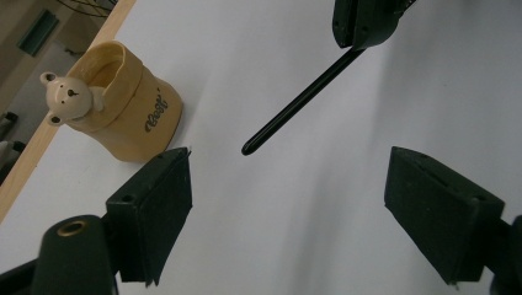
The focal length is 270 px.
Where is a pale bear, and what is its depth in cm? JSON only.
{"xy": [73, 98], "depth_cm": 17.2}
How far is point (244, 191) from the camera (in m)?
0.206
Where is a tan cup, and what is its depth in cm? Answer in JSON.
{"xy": [134, 124], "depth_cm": 21.6}
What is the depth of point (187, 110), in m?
0.265
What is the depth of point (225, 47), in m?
0.284
